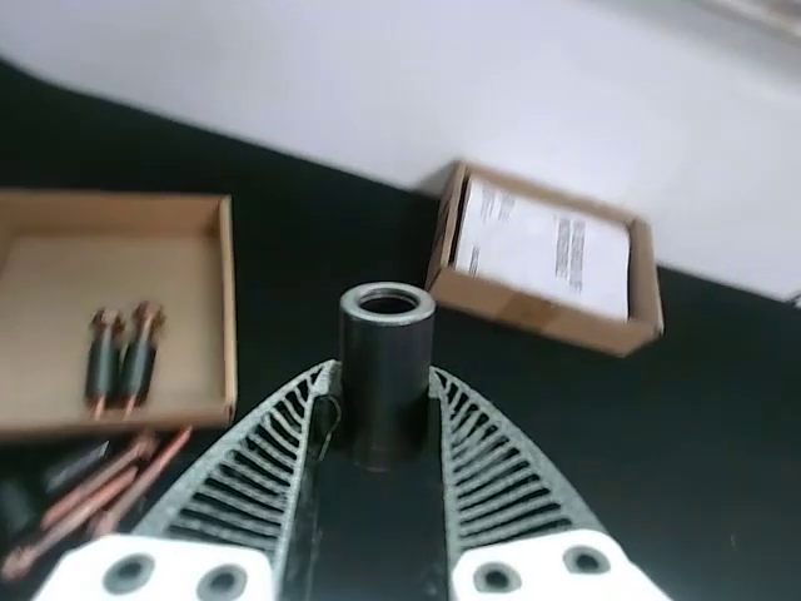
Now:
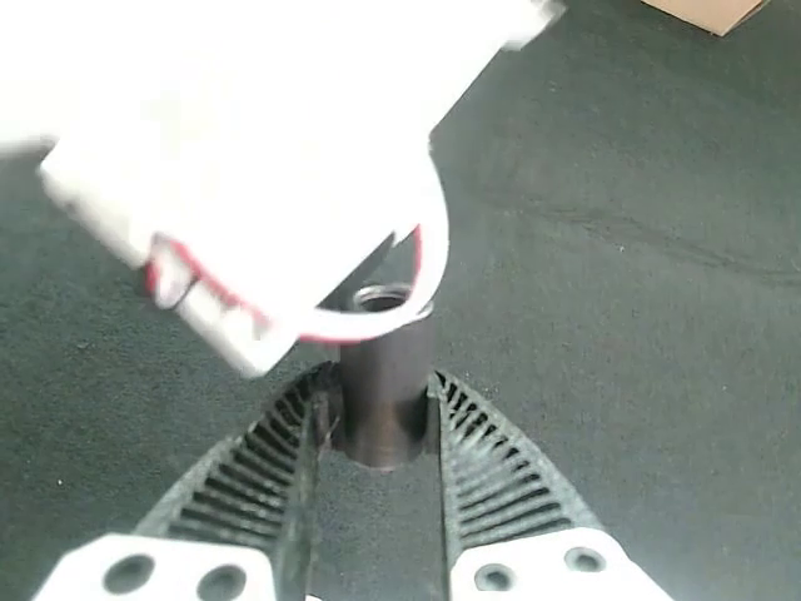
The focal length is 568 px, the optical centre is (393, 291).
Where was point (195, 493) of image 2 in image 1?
on the gripper
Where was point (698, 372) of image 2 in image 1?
out of view
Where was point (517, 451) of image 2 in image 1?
on the gripper
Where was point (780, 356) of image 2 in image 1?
out of view
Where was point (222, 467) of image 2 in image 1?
on the gripper
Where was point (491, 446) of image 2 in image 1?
on the gripper
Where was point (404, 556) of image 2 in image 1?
out of view
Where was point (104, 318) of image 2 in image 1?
out of view
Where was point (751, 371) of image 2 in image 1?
out of view
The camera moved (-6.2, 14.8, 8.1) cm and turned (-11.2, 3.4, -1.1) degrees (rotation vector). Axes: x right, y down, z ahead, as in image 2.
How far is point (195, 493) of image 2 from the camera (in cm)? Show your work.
Match in image 1: it moves with the camera, so can't triangulate
Depth by eye ≈ 9.3 cm
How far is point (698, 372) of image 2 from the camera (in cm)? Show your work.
Match in image 1: out of view, so can't triangulate
Depth by eye ≈ 30.4 cm
